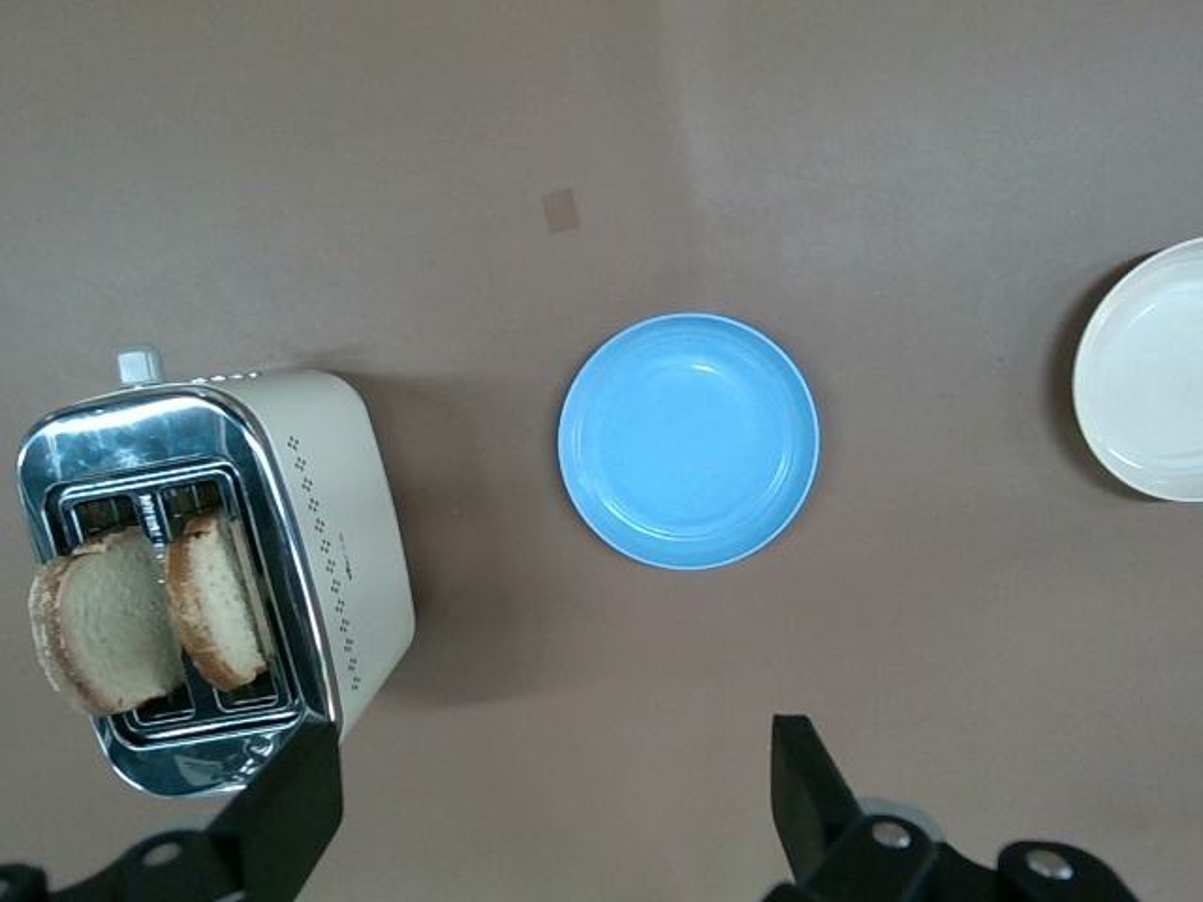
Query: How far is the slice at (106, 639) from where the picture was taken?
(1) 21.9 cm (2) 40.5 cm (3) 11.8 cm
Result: 2
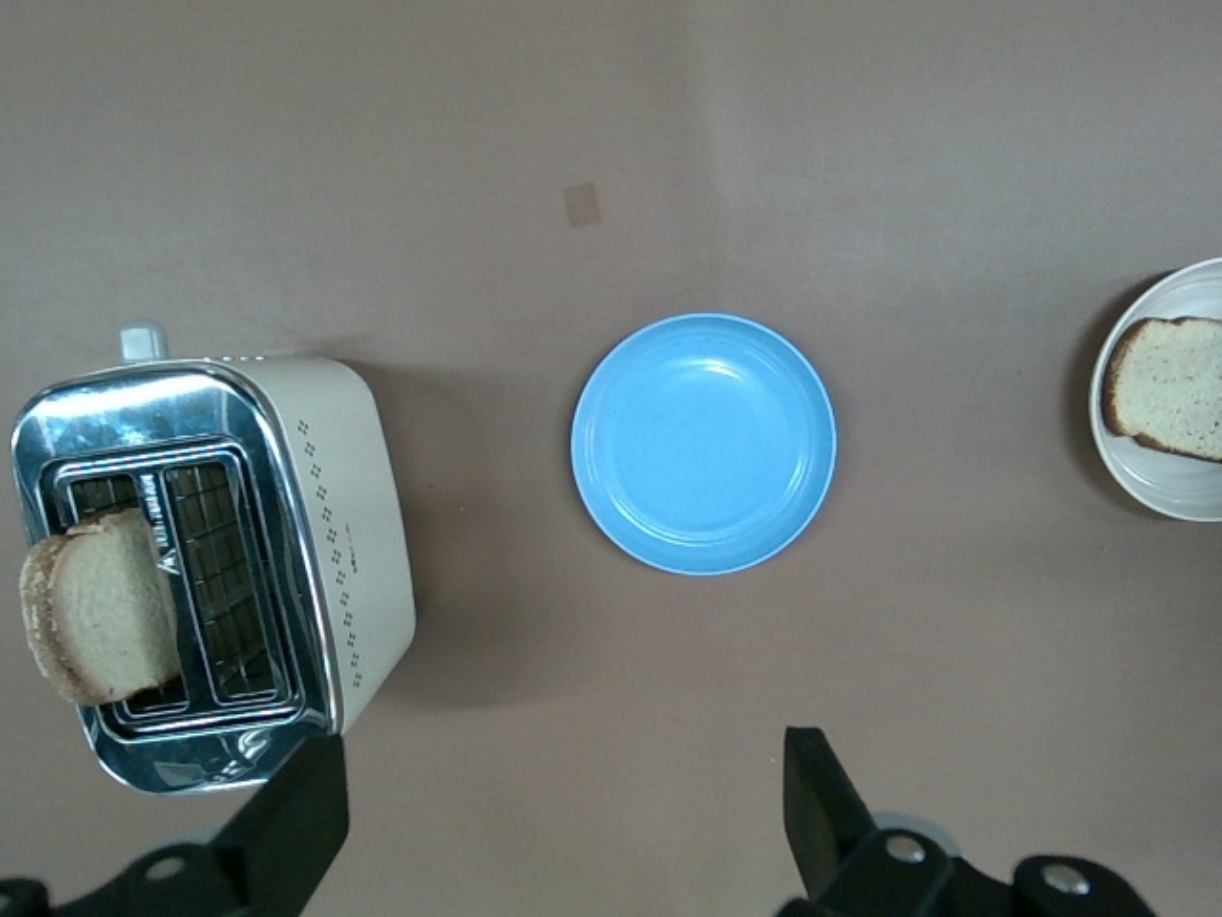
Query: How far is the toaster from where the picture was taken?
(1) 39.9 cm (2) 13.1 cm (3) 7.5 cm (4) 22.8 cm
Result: 1
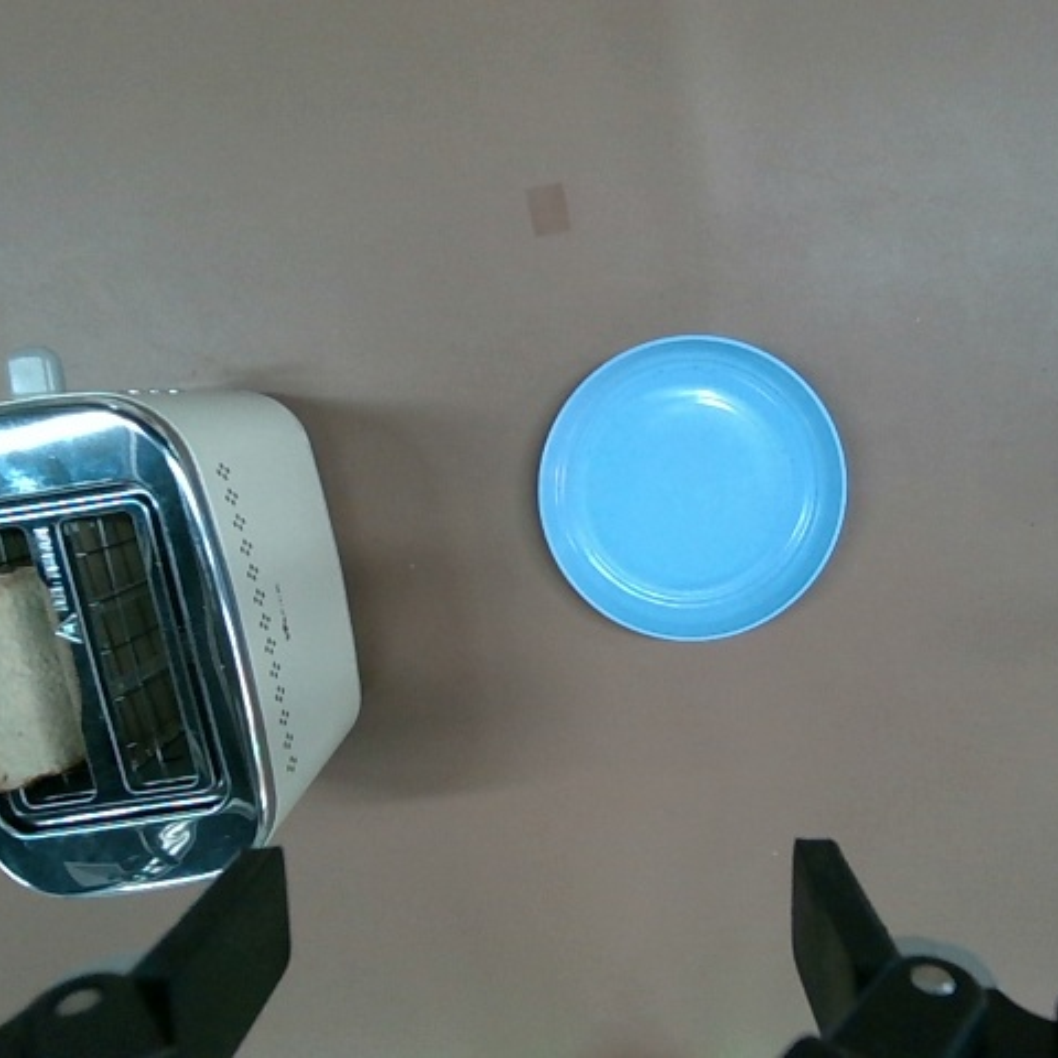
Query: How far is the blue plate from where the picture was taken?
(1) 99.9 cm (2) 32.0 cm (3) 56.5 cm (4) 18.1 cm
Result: 3
